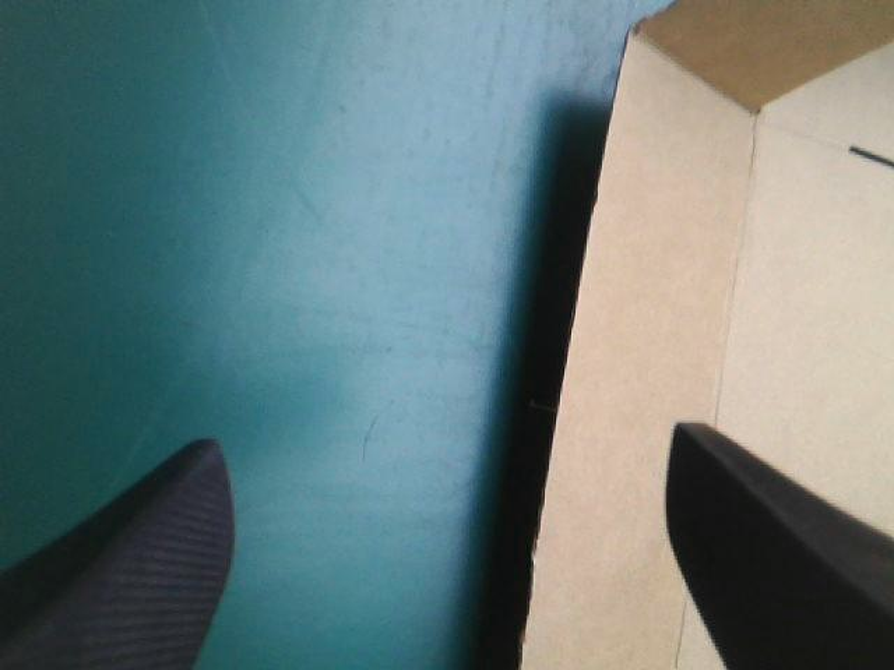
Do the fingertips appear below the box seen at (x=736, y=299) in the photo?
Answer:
yes
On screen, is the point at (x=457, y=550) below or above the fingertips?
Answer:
below
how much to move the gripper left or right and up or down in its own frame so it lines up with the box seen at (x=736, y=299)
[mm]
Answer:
right 133 millimeters, down 39 millimeters
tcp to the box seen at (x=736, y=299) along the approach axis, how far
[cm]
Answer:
19.1 centimeters
